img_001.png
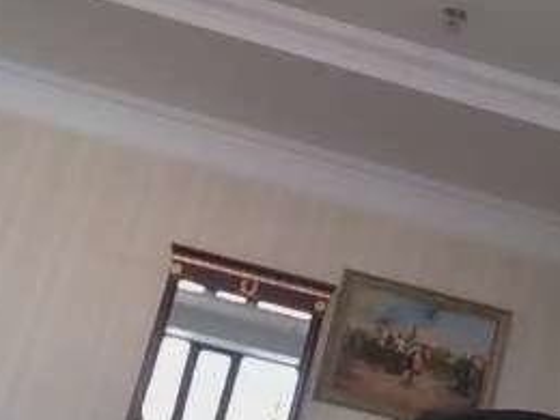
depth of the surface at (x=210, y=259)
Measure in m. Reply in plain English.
The surface at (x=210, y=259) lies at roughly 3.73 meters from the camera.

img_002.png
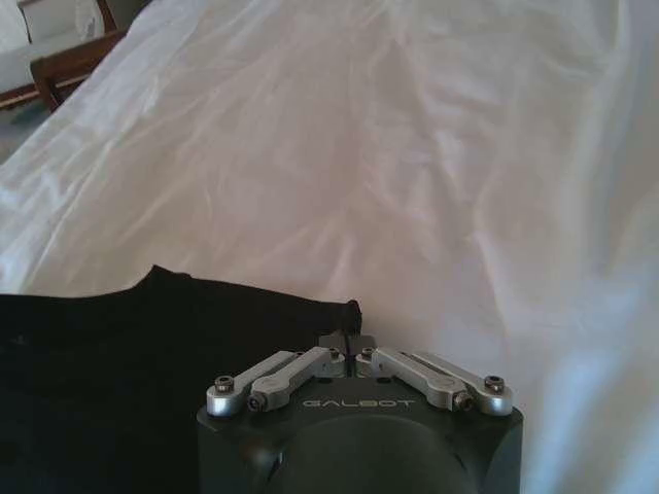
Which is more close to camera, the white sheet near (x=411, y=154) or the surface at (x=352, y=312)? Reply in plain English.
Between the surface at (x=352, y=312) and the white sheet near (x=411, y=154), the nearer to the camera turns out to be the surface at (x=352, y=312).

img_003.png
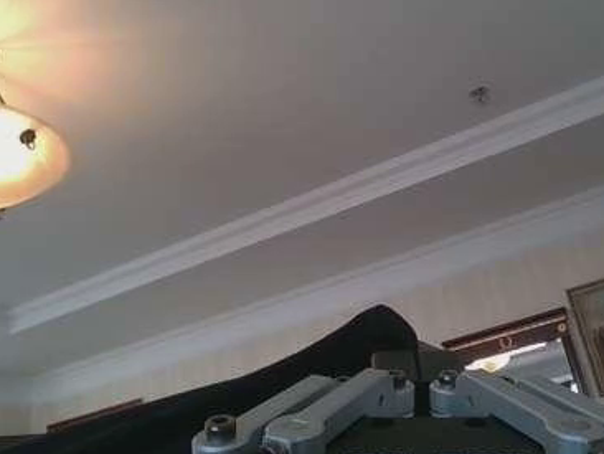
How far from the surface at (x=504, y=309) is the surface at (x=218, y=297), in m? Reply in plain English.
Taking depth into account, the surface at (x=218, y=297) and the surface at (x=504, y=309) are 1.78 meters apart.

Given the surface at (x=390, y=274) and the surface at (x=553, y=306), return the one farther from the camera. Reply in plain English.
Of the surface at (x=390, y=274) and the surface at (x=553, y=306), the one farther from the camera is the surface at (x=390, y=274).

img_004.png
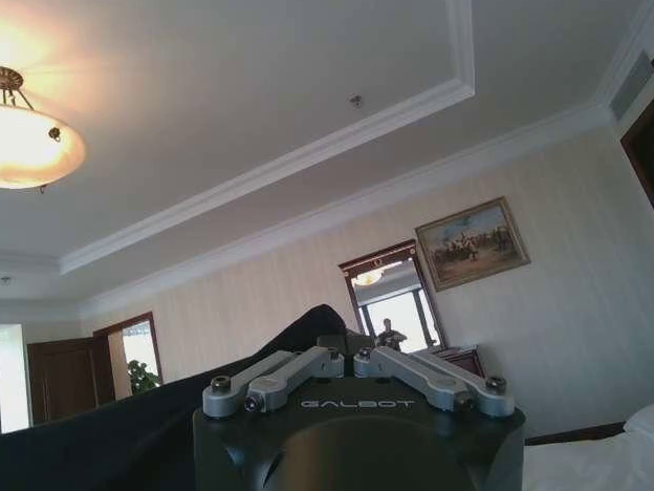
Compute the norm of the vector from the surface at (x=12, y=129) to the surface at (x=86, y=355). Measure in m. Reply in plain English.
The estimated distance from the surface at (x=86, y=355) to the surface at (x=12, y=129) is 3.87 meters.

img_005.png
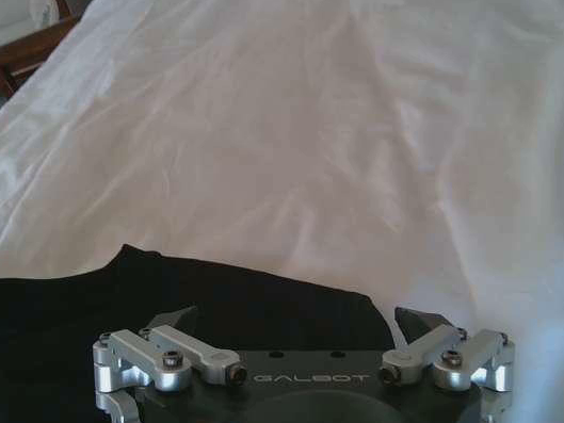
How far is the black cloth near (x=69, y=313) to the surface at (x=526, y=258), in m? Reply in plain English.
The estimated distance from the surface at (x=526, y=258) to the black cloth near (x=69, y=313) is 0.31 meters.

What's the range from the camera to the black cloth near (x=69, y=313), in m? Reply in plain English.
From the lens, the black cloth near (x=69, y=313) is about 0.30 meters away.

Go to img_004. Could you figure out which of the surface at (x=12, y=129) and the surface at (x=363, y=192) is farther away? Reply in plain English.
Of the surface at (x=12, y=129) and the surface at (x=363, y=192), the more distant from the viewpoint is the surface at (x=363, y=192).

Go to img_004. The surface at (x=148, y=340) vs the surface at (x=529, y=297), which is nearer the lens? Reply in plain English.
Of the surface at (x=148, y=340) and the surface at (x=529, y=297), the shallower in depth is the surface at (x=529, y=297).

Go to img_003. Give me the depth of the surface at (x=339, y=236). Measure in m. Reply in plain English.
The camera's distance to the surface at (x=339, y=236) comes out to 3.57 meters.

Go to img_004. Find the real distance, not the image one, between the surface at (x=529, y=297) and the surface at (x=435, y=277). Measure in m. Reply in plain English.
As the crow flies, the surface at (x=529, y=297) to the surface at (x=435, y=277) is 0.76 meters.

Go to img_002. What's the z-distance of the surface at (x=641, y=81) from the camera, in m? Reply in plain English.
The picture puts the surface at (x=641, y=81) at a depth of 0.33 meters.

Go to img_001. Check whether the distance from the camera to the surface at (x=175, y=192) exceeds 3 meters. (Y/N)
Y

